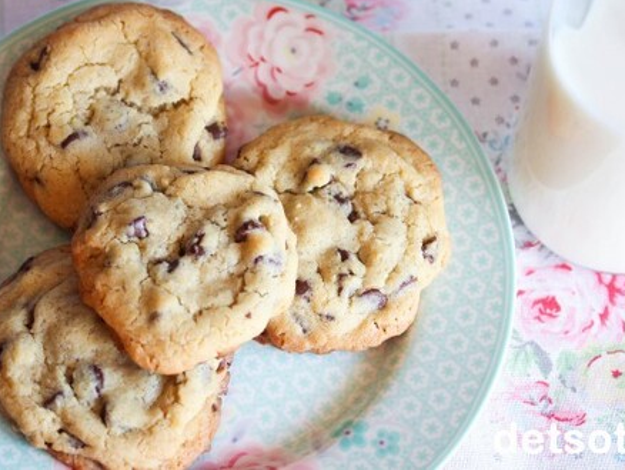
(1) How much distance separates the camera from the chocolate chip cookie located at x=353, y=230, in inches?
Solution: 21.5 inches
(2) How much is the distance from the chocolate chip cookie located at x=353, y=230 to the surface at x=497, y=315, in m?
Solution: 0.054 meters
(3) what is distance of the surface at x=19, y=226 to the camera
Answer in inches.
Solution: 22.3 inches
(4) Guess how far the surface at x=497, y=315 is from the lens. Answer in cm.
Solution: 55.5 centimeters
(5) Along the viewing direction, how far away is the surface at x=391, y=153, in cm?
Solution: 55.8 centimeters
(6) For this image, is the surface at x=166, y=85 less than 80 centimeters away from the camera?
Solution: yes
